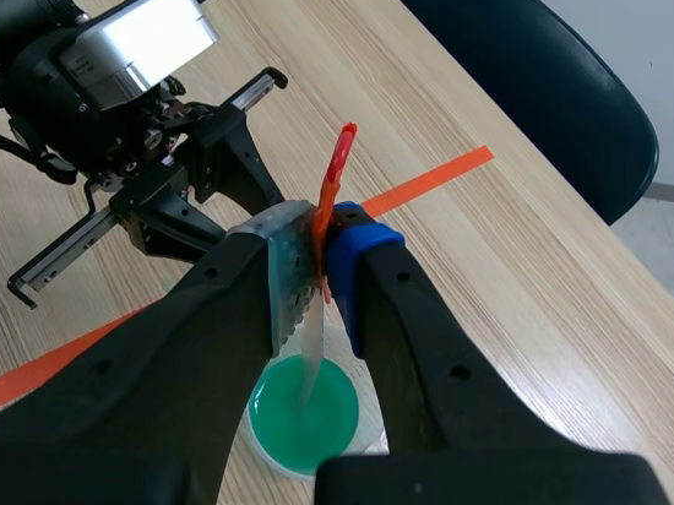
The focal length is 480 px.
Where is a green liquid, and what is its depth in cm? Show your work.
Location: (300, 436)
Opposite edges: (259, 440), (349, 381)
Size in the image = √((349 - 259)² + (440 - 381)²) = 108 px
Physical size ≈ 7.6 cm
Depth = focal length × physical size / size in the image = 480 × 7.6 / 108 = 33.8 cm
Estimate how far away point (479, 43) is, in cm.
63.3
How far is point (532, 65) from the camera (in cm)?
60.3
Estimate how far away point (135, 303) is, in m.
0.378
